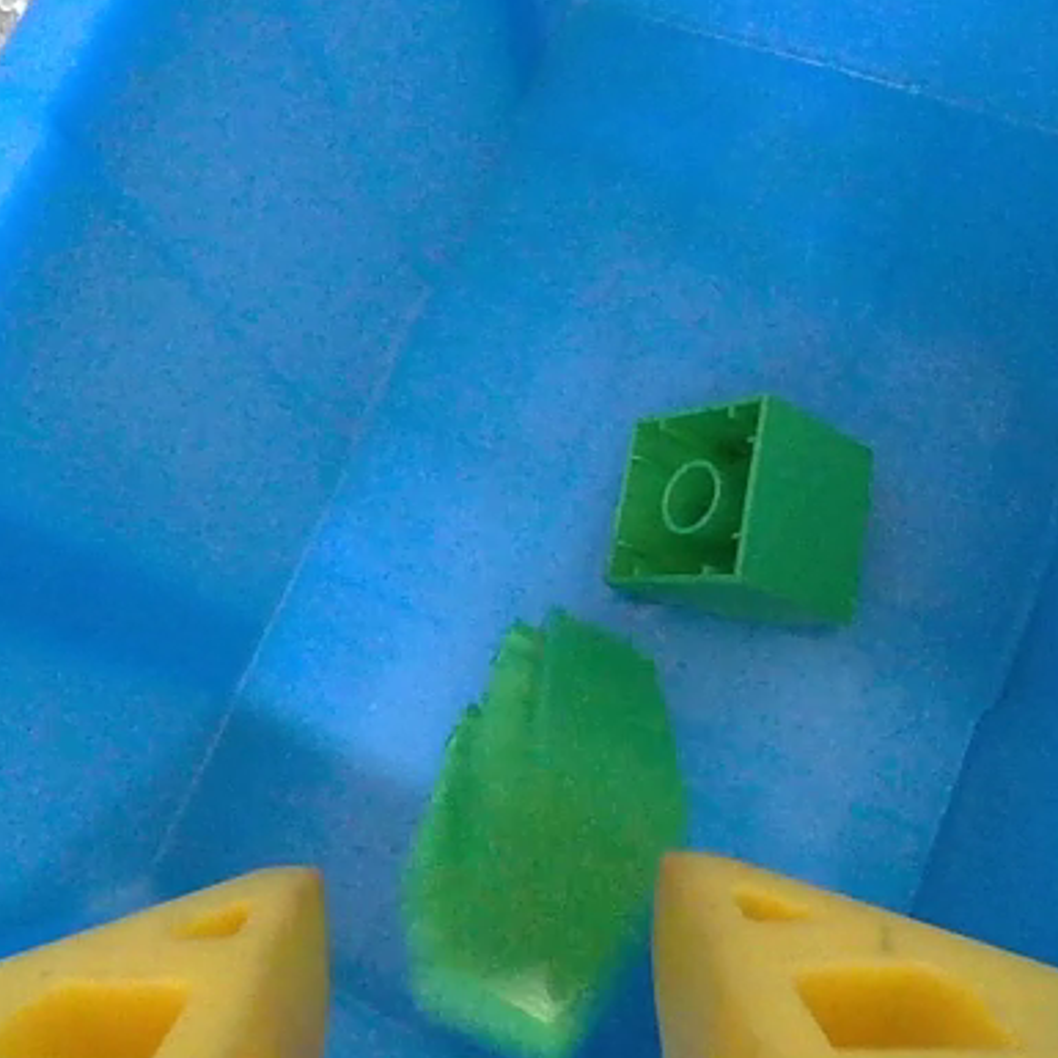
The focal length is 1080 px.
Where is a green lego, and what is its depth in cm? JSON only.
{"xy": [743, 504], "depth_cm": 17.8}
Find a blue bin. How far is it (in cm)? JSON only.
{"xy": [377, 174], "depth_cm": 18.2}
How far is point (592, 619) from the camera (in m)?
0.198
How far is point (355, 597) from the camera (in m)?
0.207
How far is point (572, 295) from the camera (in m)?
0.215
